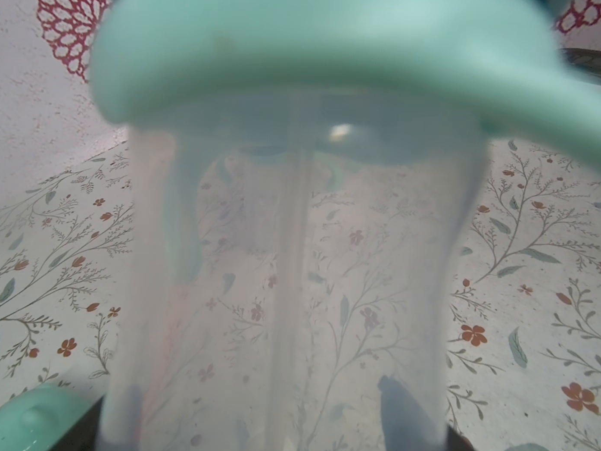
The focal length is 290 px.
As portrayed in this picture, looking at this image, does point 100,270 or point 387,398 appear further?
point 100,270

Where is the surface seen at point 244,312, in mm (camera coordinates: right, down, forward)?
(-57, 81, 282)

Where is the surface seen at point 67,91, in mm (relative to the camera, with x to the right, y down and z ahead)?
(-394, -212, 445)

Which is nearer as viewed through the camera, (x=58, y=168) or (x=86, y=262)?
(x=86, y=262)

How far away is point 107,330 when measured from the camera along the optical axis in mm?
259

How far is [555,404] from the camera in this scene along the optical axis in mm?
218

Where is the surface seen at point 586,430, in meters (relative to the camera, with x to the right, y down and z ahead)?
(0.180, 0.122, 0.208)

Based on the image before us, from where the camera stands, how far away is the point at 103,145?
1.683 ft

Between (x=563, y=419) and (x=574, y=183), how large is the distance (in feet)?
0.868

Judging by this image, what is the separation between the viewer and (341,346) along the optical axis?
26.2cm

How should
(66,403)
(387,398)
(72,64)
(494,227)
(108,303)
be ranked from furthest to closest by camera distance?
(72,64)
(494,227)
(108,303)
(66,403)
(387,398)

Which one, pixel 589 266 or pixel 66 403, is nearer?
pixel 66 403

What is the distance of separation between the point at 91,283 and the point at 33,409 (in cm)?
14.4

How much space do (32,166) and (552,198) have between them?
73.6 cm

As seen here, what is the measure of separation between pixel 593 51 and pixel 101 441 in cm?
65.1

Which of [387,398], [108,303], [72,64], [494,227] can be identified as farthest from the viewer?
[72,64]

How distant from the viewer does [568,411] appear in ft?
0.707

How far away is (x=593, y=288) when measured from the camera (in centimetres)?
27.7

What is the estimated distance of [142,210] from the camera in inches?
13.23

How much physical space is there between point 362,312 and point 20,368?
1.039ft

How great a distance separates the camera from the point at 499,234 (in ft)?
1.054

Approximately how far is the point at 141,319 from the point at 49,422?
10.4cm

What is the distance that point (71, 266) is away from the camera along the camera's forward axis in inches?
12.28
